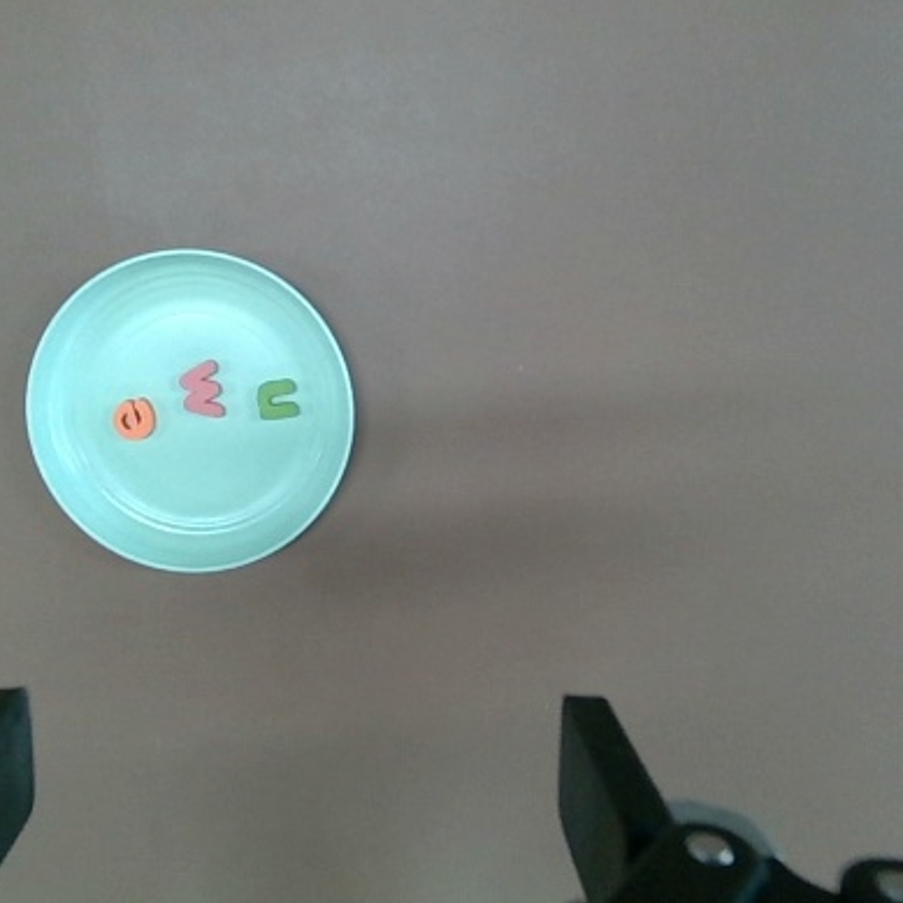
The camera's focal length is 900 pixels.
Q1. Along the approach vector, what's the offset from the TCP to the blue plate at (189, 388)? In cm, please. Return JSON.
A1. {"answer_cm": 40.0}

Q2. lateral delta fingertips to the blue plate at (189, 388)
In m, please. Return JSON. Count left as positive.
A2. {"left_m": 0.094}

